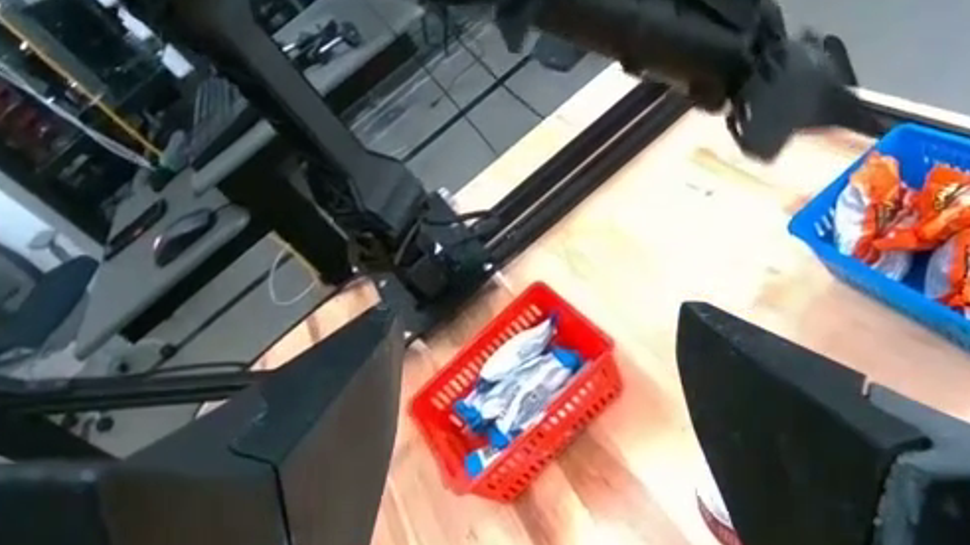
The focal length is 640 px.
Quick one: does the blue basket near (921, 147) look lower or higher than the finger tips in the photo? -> Higher
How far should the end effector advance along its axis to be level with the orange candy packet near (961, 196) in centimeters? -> 26.8 centimeters
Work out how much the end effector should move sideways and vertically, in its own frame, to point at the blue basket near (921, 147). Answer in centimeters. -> Right: 28.2 centimeters, down: 5.1 centimeters
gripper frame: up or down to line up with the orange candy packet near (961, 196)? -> Down
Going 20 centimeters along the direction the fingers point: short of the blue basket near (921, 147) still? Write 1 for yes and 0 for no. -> 1
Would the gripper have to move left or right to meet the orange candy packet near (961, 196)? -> Right
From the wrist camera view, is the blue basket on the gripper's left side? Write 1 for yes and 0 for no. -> 0
